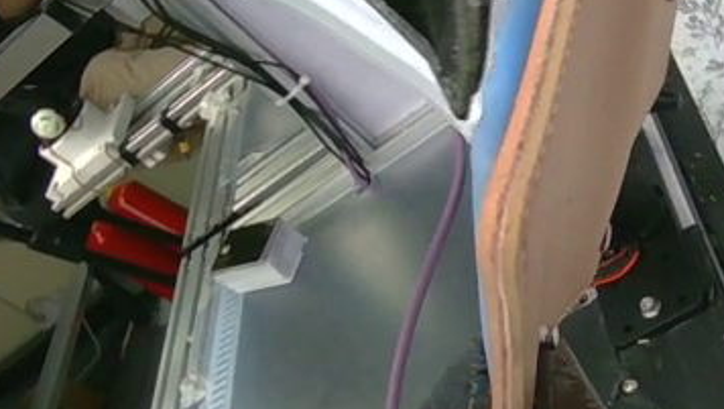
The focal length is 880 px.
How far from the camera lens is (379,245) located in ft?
2.722

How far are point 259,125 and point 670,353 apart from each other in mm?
763

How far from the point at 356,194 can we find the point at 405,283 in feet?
0.568

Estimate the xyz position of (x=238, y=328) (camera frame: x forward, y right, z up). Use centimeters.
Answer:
(91.6, -12.0, -12.6)

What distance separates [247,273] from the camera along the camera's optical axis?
91.2cm

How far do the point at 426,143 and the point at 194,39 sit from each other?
0.767 feet

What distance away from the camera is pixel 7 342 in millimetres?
3268

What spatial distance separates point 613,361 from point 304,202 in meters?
0.496

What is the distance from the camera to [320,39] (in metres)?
0.867

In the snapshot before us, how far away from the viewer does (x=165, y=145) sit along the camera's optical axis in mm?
1420

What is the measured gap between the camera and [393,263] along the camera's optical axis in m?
0.794

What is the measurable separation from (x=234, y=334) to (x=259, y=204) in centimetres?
18.9

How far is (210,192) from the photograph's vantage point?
1.177 metres

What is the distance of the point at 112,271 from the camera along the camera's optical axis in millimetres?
2241

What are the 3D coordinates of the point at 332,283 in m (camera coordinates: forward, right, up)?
(0.847, -0.025, -0.076)

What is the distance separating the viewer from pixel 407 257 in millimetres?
786

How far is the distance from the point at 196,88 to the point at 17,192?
0.470 m

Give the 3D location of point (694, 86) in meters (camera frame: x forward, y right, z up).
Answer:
(0.654, 0.257, 0.092)
